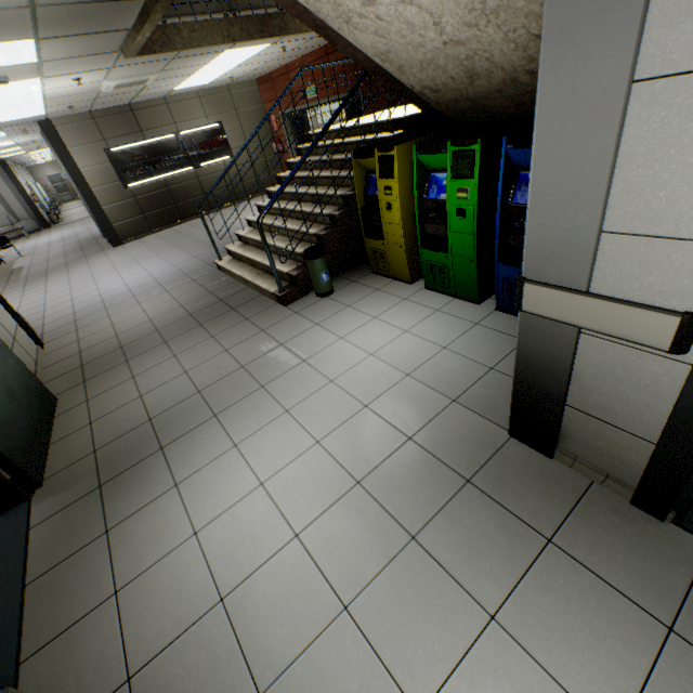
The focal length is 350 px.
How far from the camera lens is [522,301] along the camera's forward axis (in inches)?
69.5

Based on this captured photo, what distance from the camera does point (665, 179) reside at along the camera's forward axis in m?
1.17

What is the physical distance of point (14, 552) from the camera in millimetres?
2416

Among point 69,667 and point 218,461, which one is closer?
point 69,667

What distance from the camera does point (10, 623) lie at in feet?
6.66

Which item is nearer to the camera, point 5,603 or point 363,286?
point 5,603

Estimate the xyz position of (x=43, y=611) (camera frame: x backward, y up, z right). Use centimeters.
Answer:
(-207, -158, -181)

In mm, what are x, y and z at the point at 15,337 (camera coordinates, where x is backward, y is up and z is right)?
(-4582, 122, -4374)

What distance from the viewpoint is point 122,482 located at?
2775 mm

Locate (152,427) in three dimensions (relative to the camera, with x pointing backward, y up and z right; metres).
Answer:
(-3.26, -0.76, -1.83)

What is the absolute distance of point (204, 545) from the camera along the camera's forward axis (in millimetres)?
2201

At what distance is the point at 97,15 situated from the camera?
3.50 m

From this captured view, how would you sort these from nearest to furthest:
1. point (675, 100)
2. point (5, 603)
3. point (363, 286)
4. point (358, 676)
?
1. point (675, 100)
2. point (358, 676)
3. point (5, 603)
4. point (363, 286)

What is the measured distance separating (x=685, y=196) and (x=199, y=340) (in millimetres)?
4510

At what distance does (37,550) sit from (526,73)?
17.6 ft

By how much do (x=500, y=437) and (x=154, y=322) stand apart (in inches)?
197

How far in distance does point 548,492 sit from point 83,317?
718 centimetres

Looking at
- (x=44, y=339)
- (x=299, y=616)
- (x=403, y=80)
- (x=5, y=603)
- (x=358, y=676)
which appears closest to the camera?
(x=358, y=676)

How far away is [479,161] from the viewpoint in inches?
117

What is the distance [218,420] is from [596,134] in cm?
314

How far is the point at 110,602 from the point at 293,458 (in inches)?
51.9

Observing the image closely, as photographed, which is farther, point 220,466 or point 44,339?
point 44,339

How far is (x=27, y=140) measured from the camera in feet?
38.8
